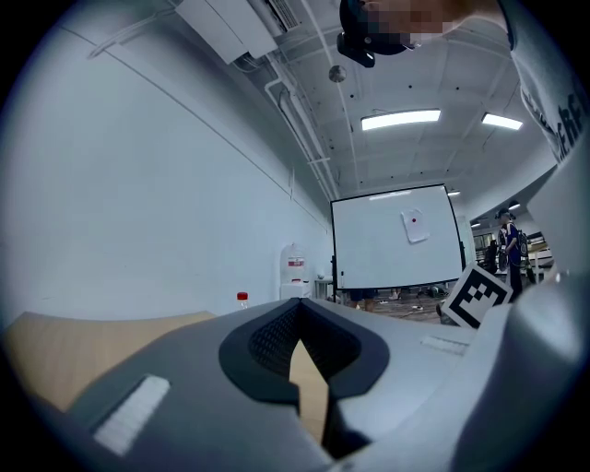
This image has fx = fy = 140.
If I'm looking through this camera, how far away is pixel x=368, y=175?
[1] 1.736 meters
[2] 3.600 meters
2
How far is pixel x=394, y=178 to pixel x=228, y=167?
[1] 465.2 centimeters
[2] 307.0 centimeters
1
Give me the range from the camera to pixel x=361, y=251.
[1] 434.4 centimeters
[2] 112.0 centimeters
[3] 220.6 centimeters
2
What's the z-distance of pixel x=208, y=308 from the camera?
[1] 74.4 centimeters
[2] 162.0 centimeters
1
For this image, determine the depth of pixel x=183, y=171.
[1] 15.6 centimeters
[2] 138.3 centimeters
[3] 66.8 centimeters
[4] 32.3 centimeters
3
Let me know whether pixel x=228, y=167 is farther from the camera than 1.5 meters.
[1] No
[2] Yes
1
